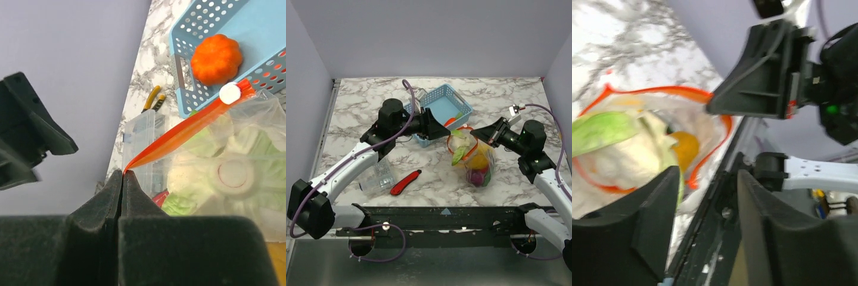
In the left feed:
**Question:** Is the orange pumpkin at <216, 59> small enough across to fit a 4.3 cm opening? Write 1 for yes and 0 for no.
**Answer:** 0

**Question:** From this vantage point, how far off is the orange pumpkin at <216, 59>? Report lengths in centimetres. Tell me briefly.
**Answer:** 37.2 cm.

